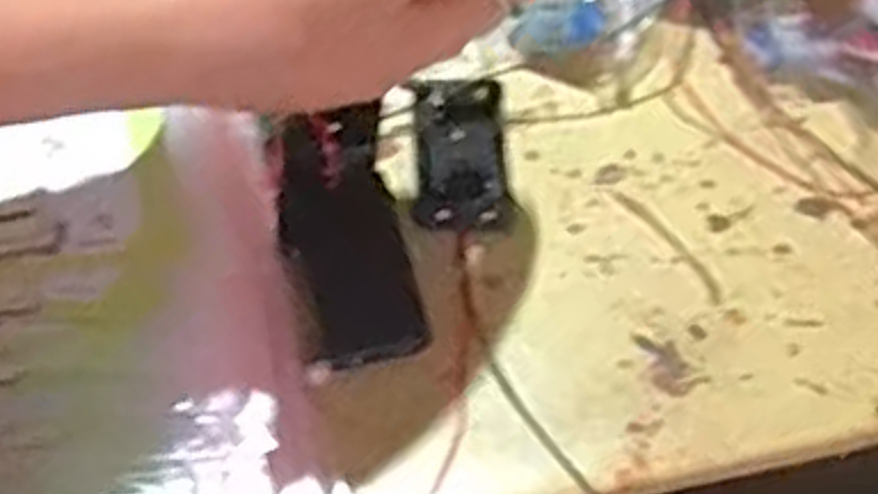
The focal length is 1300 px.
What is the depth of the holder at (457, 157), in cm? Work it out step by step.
Edge pixels: (455, 78), (464, 236)
True span ~ 5.4 cm
Span in the image = sqrt((464 - 455)**2 + (236 - 78)**2) = 158 px
Depth = focal length * true span / span in the image = 1300 * 5.4 / 158 = 44.4 cm
